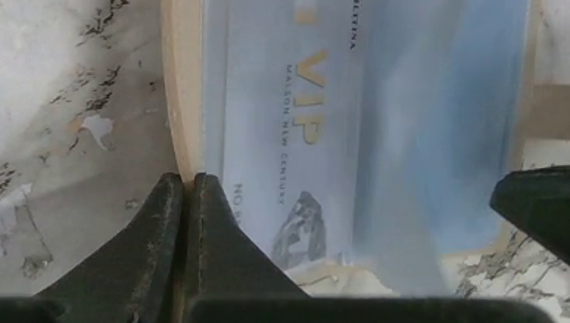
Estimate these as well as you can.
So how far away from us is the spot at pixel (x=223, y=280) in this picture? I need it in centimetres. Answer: Depth: 8.6 centimeters.
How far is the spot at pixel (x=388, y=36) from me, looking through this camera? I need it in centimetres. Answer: It's roughly 19.9 centimeters from the lens.
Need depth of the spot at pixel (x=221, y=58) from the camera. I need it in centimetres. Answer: Depth: 15.8 centimeters.
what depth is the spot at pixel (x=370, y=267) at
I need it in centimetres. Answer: Depth: 21.6 centimeters.
